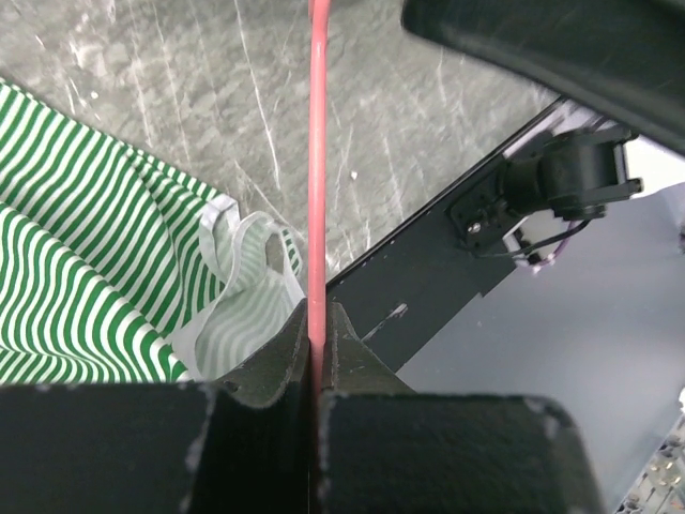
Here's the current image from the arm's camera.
[INFO] 3D distance between the spot at x=435, y=218 and the spot at x=529, y=273: 0.154m
[INFO] the spot at x=385, y=88 depth from viewpoint: 0.459m
[INFO] the spot at x=490, y=388 observed depth: 0.498m
[INFO] depth of the spot at x=529, y=273: 0.526m
[INFO] extra camera distance the spot at x=70, y=50 compared to the spot at x=469, y=27: 0.259m
[INFO] more distant: the spot at x=179, y=212 or the spot at x=435, y=218: The spot at x=435, y=218
[INFO] the spot at x=469, y=27 distance from the spot at x=385, y=88: 0.396m
[INFO] distance the spot at x=179, y=212 to the spot at x=70, y=50: 0.159m
